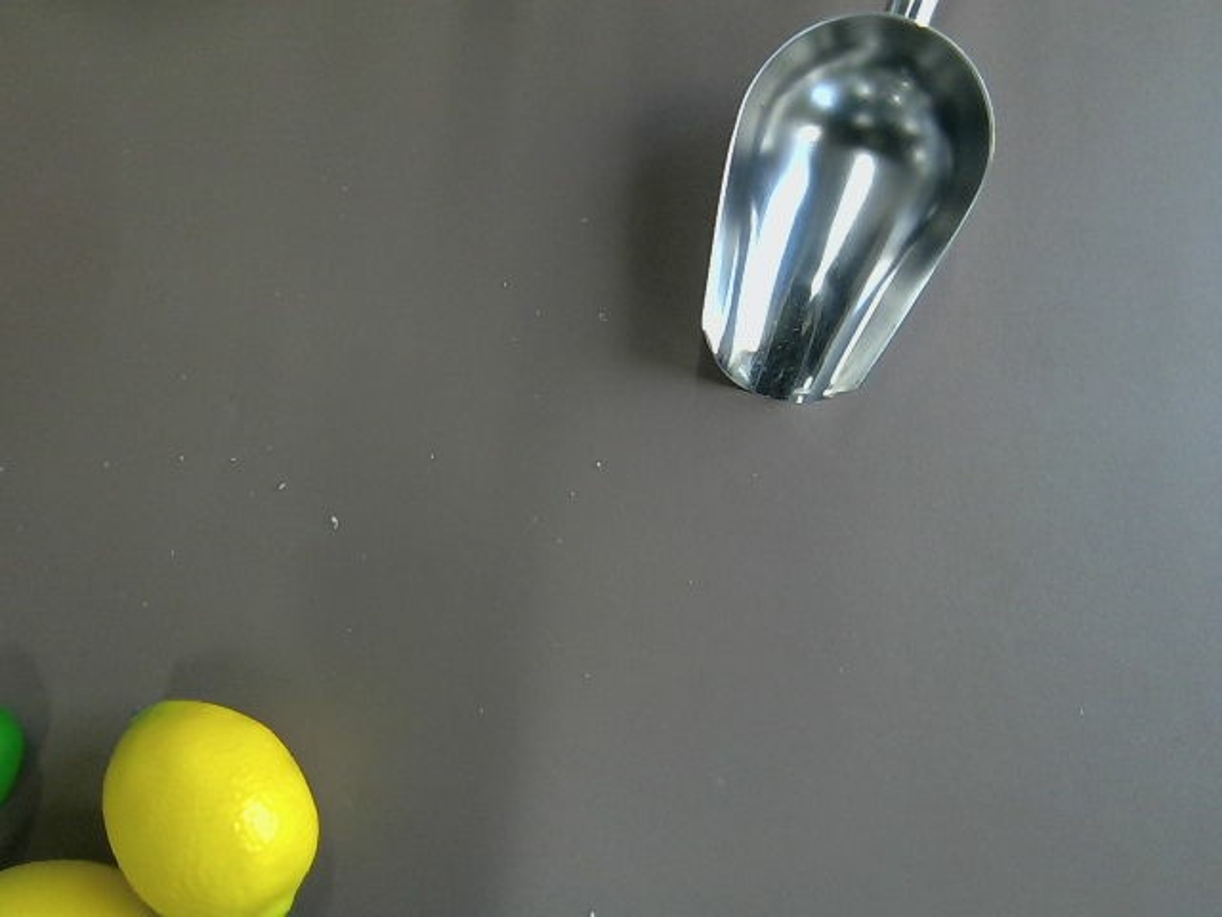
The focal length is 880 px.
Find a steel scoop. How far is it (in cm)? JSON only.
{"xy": [850, 209], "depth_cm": 36.3}
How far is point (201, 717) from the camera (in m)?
0.330
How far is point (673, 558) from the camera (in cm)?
36.6
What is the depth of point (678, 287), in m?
0.375
